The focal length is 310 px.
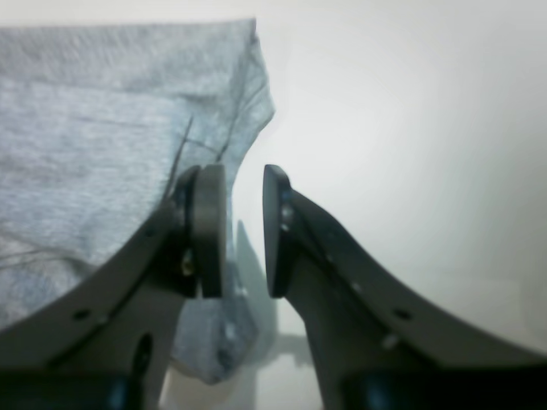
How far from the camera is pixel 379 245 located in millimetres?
257

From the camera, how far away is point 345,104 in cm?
24.3

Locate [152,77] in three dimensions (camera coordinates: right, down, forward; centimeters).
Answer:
(-8.0, -8.4, 20.2)

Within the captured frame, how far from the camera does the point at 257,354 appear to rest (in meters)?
0.241

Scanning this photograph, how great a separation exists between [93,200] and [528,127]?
0.354 meters

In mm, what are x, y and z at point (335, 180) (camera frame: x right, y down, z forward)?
(48, -19, 245)

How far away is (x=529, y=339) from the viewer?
0.293 meters

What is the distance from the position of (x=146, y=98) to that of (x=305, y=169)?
12.2cm

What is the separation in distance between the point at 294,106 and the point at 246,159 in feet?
0.178

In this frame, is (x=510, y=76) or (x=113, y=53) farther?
(x=510, y=76)

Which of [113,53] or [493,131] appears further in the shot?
[493,131]

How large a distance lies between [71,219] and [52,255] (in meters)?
0.027

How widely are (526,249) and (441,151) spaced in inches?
4.84

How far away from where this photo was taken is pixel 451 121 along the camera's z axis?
0.265m

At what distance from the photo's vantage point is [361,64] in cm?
24.4

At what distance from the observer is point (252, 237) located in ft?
0.763

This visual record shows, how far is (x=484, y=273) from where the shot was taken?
0.917 feet

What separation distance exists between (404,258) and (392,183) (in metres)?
0.063

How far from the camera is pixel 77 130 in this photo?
194mm

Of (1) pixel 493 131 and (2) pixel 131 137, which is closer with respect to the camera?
(2) pixel 131 137

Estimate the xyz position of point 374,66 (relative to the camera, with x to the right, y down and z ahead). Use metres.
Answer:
(0.079, -0.108, 0.247)
